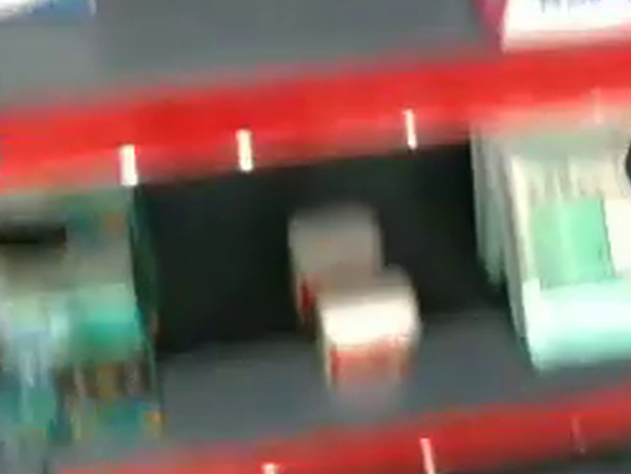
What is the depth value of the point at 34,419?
65.8 centimeters.
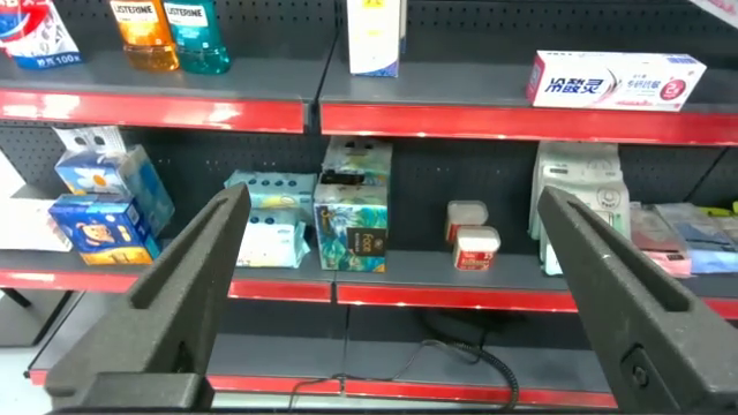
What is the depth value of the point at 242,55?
59.7 centimeters.
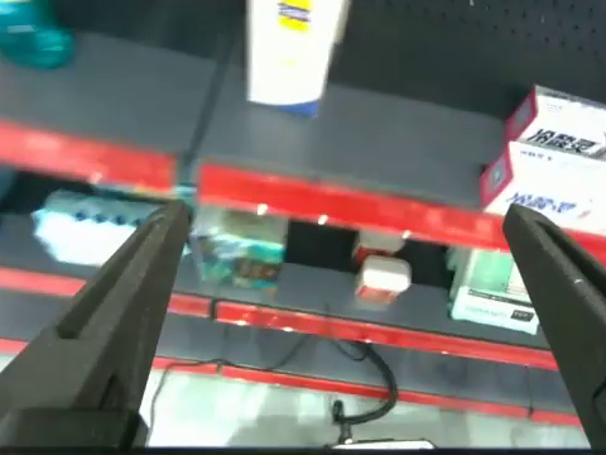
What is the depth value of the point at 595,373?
8.2 centimeters.
